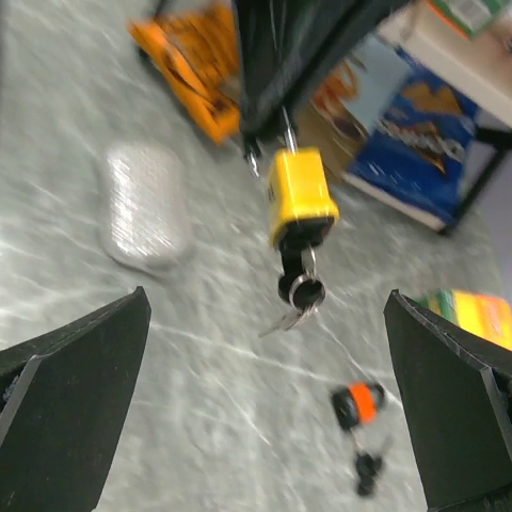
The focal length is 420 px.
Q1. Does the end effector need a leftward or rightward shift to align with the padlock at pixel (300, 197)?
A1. right

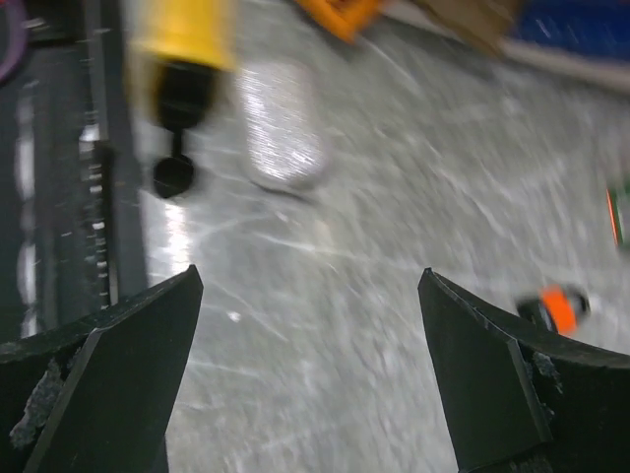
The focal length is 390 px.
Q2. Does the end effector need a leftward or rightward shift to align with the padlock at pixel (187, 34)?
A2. left

